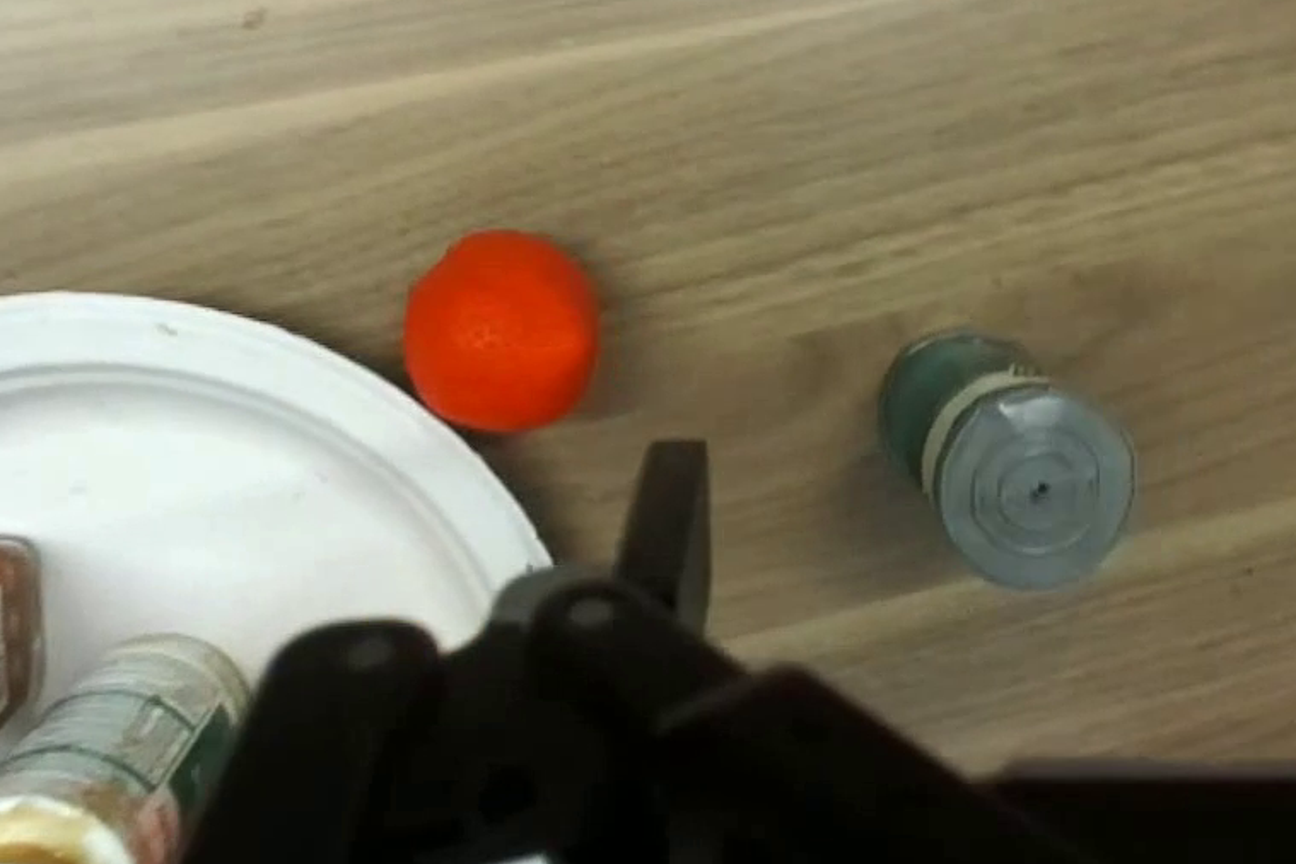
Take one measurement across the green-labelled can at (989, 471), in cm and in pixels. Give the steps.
Real size ≈ 3.8 cm
Endpoints: (945, 527), (1058, 386)
Apparent size = √((1058 - 945)² + (527 - 386)²) = 181 px
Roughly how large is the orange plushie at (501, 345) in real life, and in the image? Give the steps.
Real size ≈ 4.5 cm
Endpoints: (501, 231), (501, 431)
Apparent size = 431 - 231 = 200 px
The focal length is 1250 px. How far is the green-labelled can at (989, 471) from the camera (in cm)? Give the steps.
Depth = focal length · real size / apparent size = 1250 · 3.8 / 181 = 26.2 cm
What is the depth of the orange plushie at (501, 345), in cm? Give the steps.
Depth = focal length · real size / apparent size = 1250 · 4.5 / 200 = 28.1 cm
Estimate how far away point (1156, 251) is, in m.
0.329
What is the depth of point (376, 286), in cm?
30.3
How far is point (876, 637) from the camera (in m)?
0.339
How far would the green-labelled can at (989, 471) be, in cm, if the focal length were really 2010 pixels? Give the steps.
Depth = focal length · real size / apparent size = 2010 · 3.8 / 181 = 42.2 cm
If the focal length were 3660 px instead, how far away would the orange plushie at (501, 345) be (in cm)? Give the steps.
Depth = focal length · real size / apparent size = 3660 · 4.5 / 200 = 82.3 cm
